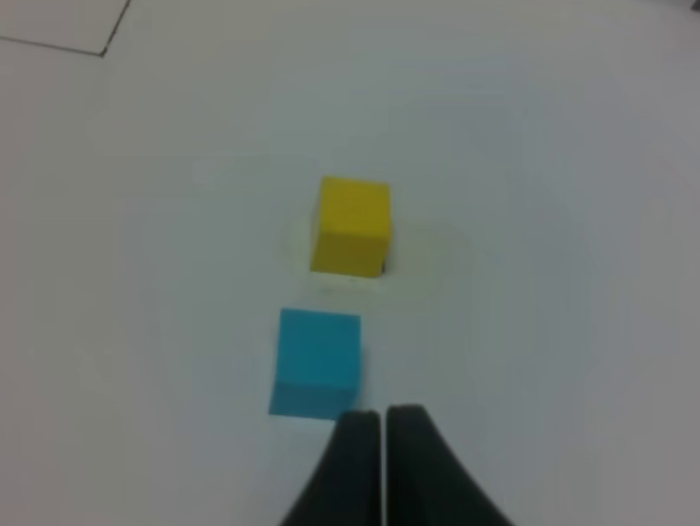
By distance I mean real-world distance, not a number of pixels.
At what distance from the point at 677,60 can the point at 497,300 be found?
0.327 m

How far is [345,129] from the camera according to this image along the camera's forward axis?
1.676 feet

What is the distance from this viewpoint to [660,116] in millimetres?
584

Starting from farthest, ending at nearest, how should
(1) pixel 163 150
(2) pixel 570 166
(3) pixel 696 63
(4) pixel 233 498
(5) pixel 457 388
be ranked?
(3) pixel 696 63, (2) pixel 570 166, (1) pixel 163 150, (5) pixel 457 388, (4) pixel 233 498

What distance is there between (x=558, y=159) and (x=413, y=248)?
0.147 m

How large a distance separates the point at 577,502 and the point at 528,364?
0.256 ft

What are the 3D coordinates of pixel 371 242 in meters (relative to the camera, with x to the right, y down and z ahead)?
(0.012, -0.011, 0.412)

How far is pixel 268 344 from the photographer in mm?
401

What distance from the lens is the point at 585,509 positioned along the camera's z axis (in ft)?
1.242

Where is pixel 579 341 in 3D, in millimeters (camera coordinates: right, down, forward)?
(134, 46, 441)

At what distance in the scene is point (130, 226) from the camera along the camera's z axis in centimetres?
43.0

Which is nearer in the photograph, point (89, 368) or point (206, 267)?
point (89, 368)

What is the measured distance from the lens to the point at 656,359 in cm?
44.3

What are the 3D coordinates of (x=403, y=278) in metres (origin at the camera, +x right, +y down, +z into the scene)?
(0.032, 0.009, 0.445)

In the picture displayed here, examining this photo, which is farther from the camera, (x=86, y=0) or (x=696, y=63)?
(x=696, y=63)

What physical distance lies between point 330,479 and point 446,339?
1.103 ft

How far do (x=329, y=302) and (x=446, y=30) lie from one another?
288 mm

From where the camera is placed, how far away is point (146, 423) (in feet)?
1.191

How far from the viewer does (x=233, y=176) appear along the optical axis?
1.534ft

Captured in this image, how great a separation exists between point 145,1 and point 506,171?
0.949ft

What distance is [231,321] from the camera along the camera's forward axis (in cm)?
40.6

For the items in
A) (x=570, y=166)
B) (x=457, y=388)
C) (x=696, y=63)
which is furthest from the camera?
(x=696, y=63)
